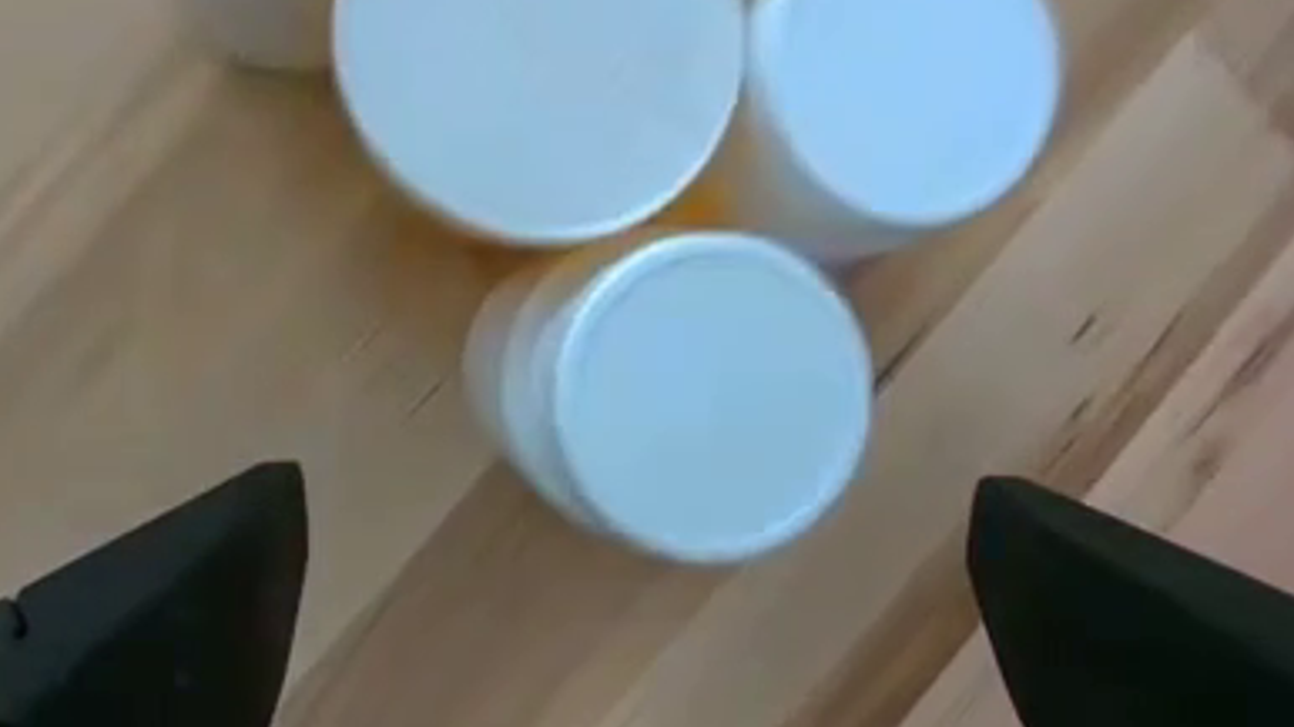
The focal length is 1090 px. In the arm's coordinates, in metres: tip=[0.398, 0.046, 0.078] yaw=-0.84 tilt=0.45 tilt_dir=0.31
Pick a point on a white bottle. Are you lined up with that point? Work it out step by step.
White bottle: at (665, 376)
Spot straight below the gripper: (643, 524)
Offset right in the picture ≈ 0.002 m
Offset up in the picture ≈ 0.016 m
Picture right, in the arm's axes = (cos(yaw), sin(yaw)) = (cos(-0.84), sin(-0.84)) = (0.667, -0.745)
Picture up, in the arm's axes = (-sin(yaw), cos(yaw)) = (0.745, 0.667)
Move = offset right × picture right + offset up × picture up = 0.002 × (0.667, -0.745) + 0.016 × (0.745, 0.667) = (0.013, 0.009) m
Goal = tip + move = (0.398, 0.046) + (0.013, 0.009) = (0.411, 0.055) m
Distance to move = √(0.013² + 0.009²) = 0.016 m
Lined up (within 0.02 m)? 0.016 < 0.02, so yes
